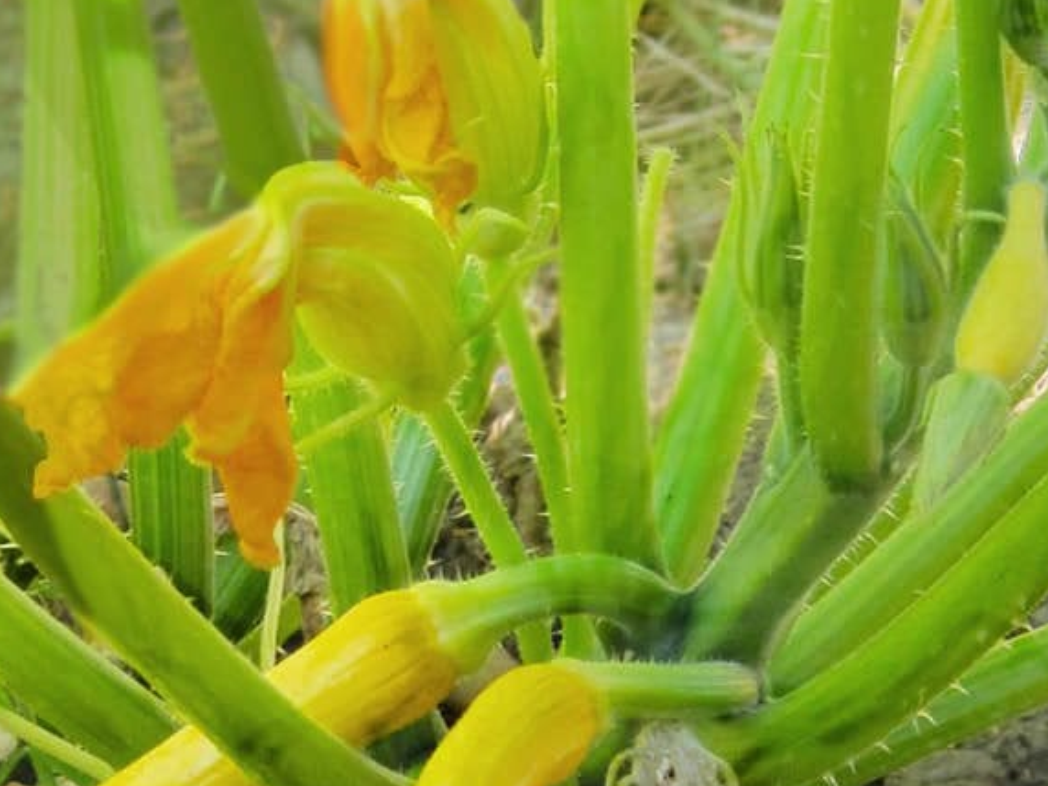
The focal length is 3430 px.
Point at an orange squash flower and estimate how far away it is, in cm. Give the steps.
Position in the image: (246, 339)
Endpoints: (37, 468), (444, 237)
Size in pixels = √((444 − 37)² + (468 − 237)²) = 468 px
Real size ≈ 6.2 cm
Distance from the camera = focal length × real size ÷ size in pixels = 3430 × 6.2 ÷ 468 = 45.4 cm
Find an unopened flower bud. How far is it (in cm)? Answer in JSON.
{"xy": [435, 79], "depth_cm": 52.4}
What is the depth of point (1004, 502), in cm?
55.7
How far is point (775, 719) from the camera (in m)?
0.58
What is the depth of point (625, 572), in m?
0.59
